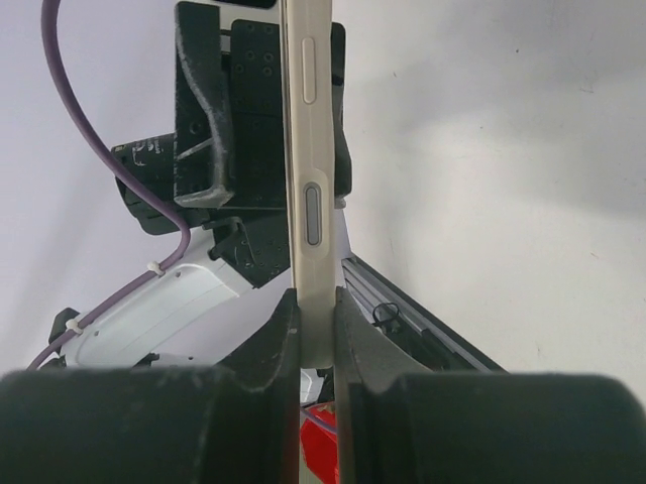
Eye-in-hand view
what depth is the spot at 308,318 at
In cm, please. Answer in a sentence.
=> Relative to the camera, the spot at 308,318 sits at a depth of 12.1 cm.
Work out how far the spot at 608,62 is from the camera's viewpoint. In cm, please. Answer in a sentence.
=> The spot at 608,62 sits 18.7 cm from the camera.
I need the depth offset of the spot at 253,309 relative to the spot at 286,298, please. In cm, please. Answer in a sentence.
=> The camera's distance to the spot at 253,309 is greater than its distance to the spot at 286,298 by 68.7 cm.
